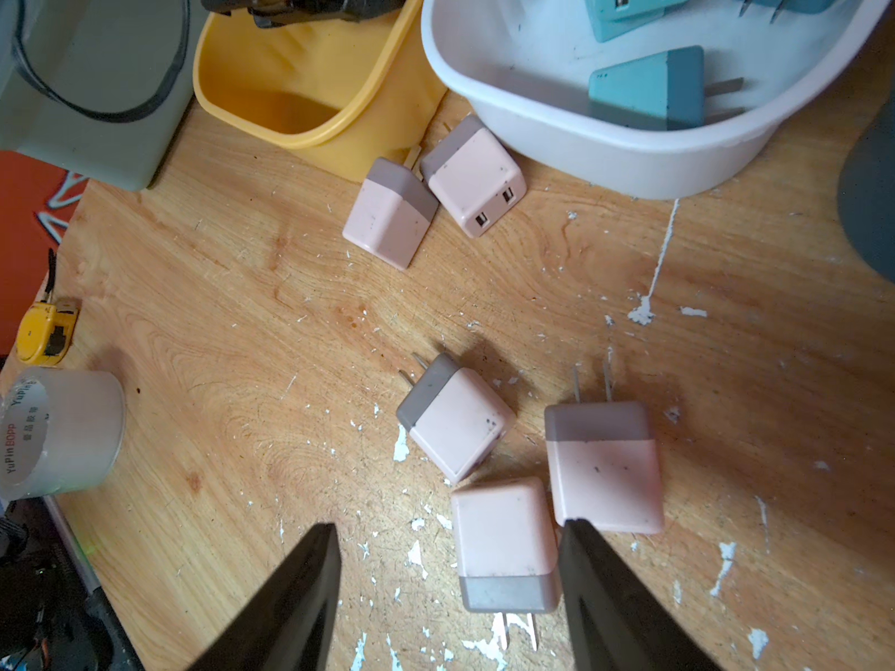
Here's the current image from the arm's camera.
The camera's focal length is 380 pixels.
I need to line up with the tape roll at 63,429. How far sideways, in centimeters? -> 29.6 centimeters to the left
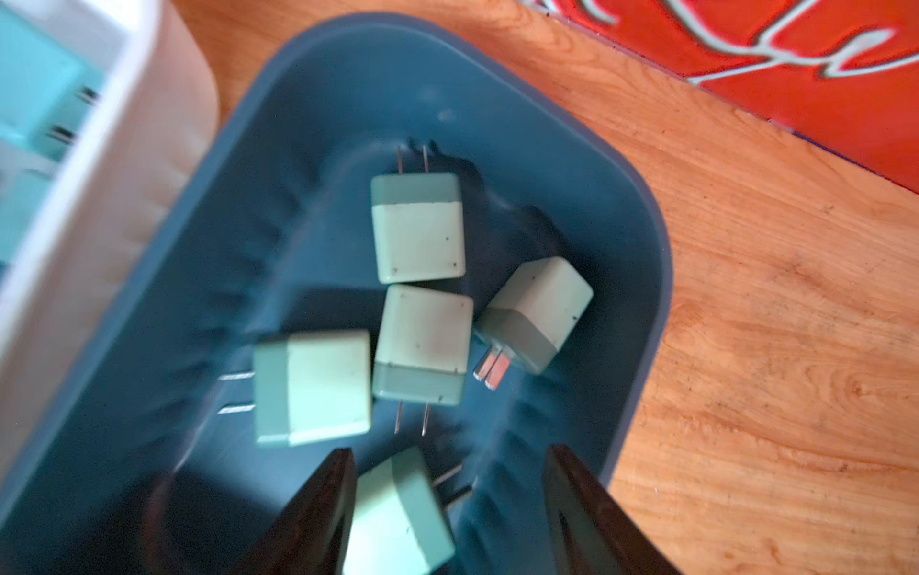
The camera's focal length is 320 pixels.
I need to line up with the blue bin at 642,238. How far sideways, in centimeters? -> 7.8 centimeters to the right
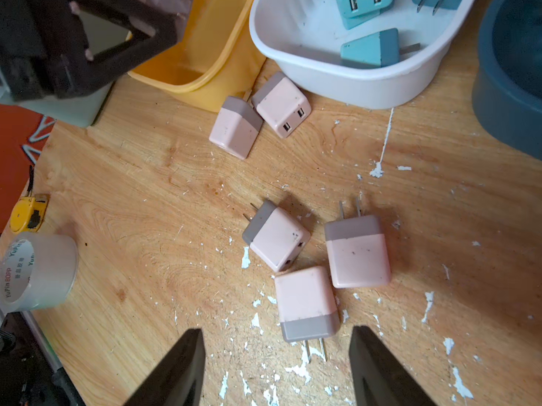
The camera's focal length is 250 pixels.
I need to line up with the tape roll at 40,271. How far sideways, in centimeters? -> 29.8 centimeters to the left
